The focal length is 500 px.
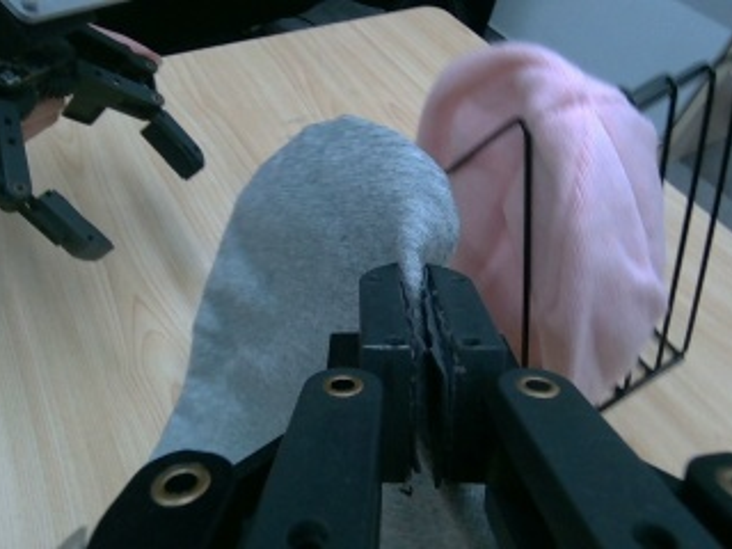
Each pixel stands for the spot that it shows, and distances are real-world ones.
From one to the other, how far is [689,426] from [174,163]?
371 mm

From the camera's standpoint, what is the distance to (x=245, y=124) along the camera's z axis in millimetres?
458

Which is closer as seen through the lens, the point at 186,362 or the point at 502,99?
the point at 502,99

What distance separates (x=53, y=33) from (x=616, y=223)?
0.823 ft

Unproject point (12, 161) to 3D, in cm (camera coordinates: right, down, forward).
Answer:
(-16.4, -5.3, 23.0)

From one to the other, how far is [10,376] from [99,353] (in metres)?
0.049

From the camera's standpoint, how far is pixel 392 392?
0.252 feet

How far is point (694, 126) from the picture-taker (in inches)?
53.31

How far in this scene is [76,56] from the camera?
267 mm

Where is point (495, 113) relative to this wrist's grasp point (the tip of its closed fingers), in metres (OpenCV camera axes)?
(0.046, -0.076, 0.100)

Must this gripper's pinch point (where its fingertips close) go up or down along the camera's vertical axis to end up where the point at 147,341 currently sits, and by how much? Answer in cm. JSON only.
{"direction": "down", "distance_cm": 3.7}

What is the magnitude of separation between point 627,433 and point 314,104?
0.386 metres

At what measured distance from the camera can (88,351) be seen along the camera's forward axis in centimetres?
30.9

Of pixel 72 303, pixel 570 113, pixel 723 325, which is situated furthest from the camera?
pixel 723 325

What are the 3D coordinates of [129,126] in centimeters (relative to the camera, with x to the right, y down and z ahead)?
(-20.9, -13.1, 43.9)

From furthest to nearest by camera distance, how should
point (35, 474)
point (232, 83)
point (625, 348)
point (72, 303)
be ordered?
point (232, 83) > point (72, 303) > point (35, 474) > point (625, 348)

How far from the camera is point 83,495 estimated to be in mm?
261

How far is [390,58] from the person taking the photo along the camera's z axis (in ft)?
1.815

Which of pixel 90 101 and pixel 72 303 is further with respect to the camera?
pixel 72 303

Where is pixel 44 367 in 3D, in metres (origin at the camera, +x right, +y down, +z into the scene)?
(-0.194, 0.056, 0.300)

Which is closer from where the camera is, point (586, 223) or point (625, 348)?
point (586, 223)

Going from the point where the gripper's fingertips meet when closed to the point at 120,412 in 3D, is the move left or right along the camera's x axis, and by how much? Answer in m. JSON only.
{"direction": "left", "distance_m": 0.152}

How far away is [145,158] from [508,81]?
325 millimetres

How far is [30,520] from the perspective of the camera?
25.1cm

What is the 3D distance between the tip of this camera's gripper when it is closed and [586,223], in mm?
107

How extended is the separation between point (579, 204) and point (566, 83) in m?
0.047

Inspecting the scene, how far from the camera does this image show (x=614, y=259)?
193mm
